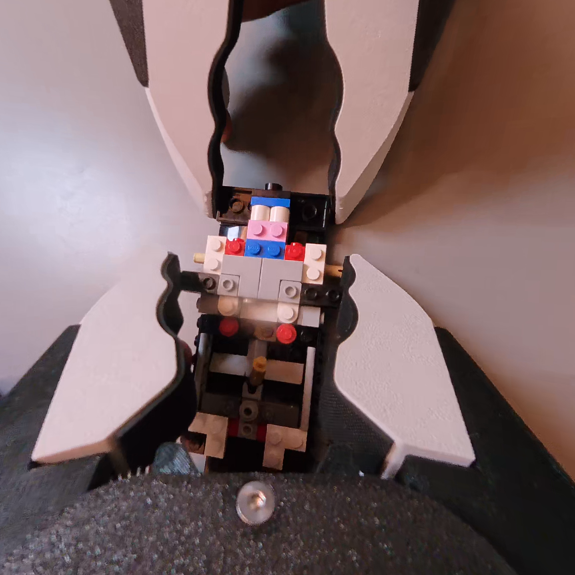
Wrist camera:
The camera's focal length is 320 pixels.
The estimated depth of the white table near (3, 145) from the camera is 6.6 inches.
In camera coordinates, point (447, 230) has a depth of 5.8 inches.
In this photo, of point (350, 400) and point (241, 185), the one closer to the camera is point (350, 400).
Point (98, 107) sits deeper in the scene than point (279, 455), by 1.6 inches.
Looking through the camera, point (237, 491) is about 2.0 inches away.
